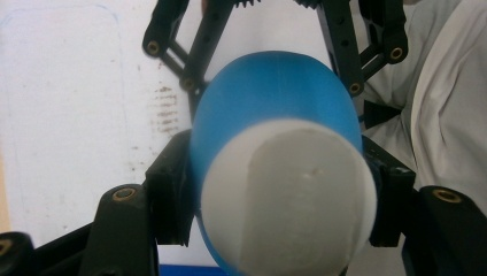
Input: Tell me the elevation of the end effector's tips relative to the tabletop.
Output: I'd estimate 22.9 centimeters.
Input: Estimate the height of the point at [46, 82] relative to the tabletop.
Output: Its height is 0.0 centimeters.
